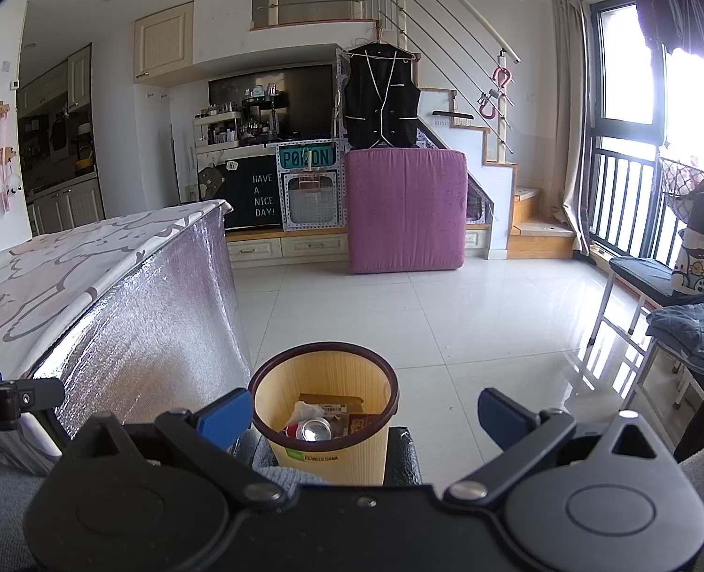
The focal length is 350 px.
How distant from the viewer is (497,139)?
211.7 centimetres

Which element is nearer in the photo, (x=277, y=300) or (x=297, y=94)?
(x=277, y=300)

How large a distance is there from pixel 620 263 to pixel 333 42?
2.003 meters

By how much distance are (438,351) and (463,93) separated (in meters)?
1.650

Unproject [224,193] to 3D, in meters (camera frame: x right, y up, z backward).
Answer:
(-0.901, 0.655, -2.330)

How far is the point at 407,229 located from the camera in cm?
210.3

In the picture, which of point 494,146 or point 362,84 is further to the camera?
point 494,146

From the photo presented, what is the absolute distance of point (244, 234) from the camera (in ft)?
7.869

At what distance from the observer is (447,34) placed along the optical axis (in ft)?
5.938

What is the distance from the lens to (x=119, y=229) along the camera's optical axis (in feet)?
2.113

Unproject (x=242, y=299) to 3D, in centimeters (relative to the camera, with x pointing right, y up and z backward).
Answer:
(-64.4, -7.4, -201.8)

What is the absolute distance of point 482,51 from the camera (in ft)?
6.071

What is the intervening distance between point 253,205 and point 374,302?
1.121 metres

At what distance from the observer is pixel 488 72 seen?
1.909 meters

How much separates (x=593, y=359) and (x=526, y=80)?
2280 mm

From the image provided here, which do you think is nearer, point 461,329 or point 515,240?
point 461,329

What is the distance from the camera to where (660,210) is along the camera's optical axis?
1.608 meters

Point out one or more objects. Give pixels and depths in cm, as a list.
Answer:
- bin [329,460]: 47.2 cm
- chair [652,278]: 108.7 cm
- can [316,429]: 53.1 cm
